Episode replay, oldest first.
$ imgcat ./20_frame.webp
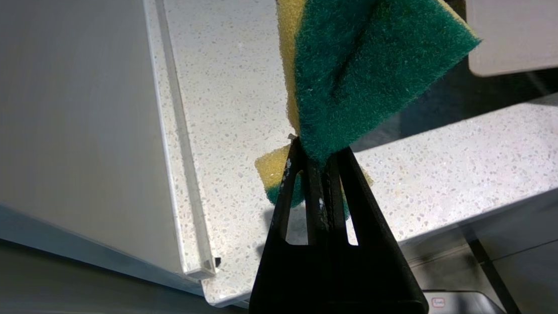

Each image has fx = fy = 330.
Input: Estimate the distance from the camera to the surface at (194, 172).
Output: 0.345 m
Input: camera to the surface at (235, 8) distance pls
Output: 0.475 m
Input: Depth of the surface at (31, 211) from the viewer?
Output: 0.142 m
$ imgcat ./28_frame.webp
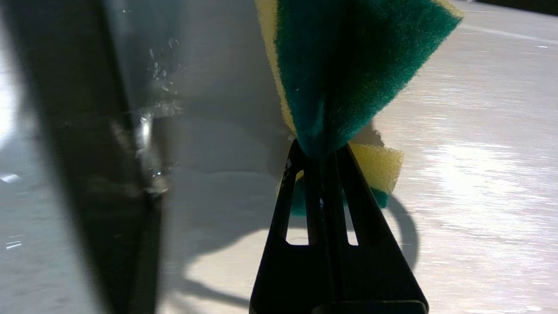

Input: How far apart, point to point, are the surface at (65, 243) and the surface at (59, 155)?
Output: 0.049 m
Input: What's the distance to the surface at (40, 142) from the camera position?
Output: 0.170 m
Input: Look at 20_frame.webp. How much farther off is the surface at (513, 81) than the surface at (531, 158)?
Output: 0.053 m
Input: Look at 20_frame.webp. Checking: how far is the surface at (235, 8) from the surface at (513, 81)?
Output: 0.383 m
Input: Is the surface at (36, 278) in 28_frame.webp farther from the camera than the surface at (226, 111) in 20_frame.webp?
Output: Nope
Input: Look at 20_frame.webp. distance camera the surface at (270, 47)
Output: 0.432 m
